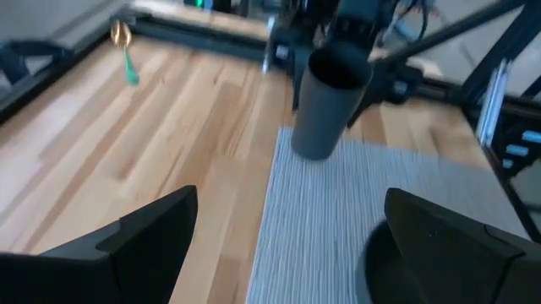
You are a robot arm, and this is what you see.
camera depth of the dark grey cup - 35.3 cm
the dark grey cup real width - 6.5 cm
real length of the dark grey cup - 15.7 cm
